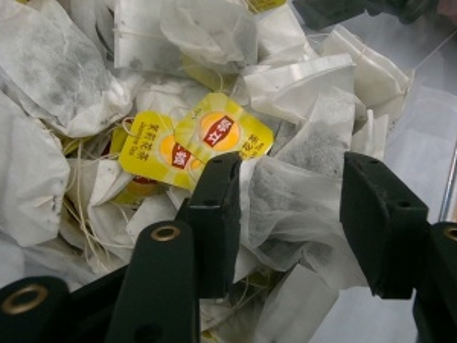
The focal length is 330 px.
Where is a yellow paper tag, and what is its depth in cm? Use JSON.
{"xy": [217, 131], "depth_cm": 12.2}
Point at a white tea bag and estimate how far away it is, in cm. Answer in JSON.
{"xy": [12, 165], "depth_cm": 10.1}
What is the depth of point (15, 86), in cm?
10.7
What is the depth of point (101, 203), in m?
0.103
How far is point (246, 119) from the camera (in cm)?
12.5
